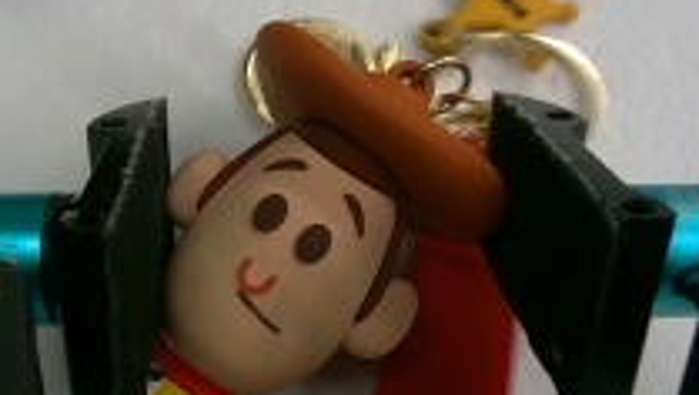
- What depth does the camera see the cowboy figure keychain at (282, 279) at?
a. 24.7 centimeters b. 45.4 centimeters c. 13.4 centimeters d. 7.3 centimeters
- d
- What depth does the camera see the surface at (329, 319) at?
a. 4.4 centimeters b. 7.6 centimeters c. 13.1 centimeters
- b
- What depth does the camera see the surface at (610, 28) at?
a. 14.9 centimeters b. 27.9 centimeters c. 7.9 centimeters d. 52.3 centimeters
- a
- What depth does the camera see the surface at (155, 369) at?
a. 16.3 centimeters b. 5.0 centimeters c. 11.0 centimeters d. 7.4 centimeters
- d
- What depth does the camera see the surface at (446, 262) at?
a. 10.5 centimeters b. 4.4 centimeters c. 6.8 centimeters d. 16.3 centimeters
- a
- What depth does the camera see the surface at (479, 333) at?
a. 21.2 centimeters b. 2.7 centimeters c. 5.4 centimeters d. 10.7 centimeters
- d
